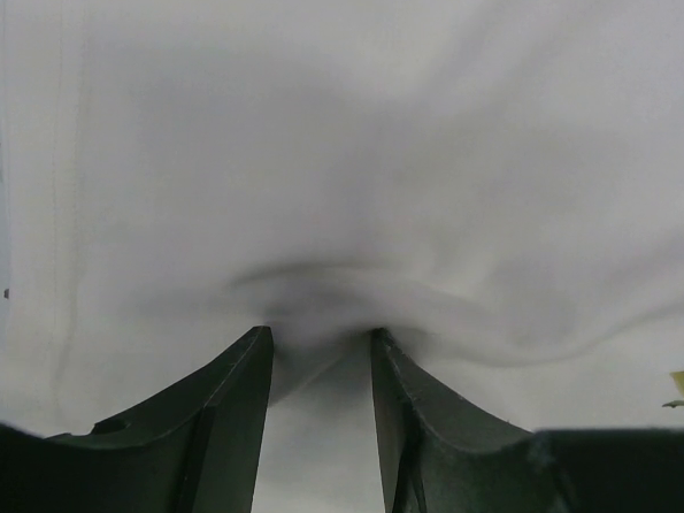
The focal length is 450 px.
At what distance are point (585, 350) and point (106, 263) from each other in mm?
162

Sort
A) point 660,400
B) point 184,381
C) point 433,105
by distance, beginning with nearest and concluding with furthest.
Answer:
point 184,381 → point 433,105 → point 660,400

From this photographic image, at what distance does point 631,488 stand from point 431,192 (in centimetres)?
11.1

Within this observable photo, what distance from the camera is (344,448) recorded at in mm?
163

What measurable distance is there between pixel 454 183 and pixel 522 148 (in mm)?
22

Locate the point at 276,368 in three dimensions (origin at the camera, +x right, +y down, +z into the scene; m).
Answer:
(-0.023, 0.039, 0.155)

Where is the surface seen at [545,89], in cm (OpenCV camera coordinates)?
(5.8, -4.7, 12.6)

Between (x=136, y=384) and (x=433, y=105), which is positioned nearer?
(x=433, y=105)

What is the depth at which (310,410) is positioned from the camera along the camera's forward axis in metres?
0.159

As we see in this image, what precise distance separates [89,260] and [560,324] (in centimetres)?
15.7

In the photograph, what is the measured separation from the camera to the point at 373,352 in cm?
13.9

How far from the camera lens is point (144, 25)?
0.415ft

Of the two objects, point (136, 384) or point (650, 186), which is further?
point (136, 384)

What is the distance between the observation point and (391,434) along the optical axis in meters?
0.089

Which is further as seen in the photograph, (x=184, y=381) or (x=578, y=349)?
(x=578, y=349)

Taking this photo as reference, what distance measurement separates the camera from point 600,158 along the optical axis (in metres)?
0.131

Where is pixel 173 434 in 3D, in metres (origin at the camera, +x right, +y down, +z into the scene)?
(-0.025, 0.027, 0.066)

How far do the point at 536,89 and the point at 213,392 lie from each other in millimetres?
116

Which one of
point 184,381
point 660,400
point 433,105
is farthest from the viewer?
point 660,400

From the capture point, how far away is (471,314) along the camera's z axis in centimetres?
14.6

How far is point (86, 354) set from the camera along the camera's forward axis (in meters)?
0.157

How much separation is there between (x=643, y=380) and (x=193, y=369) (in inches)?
6.10

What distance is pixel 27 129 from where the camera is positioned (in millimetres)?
136
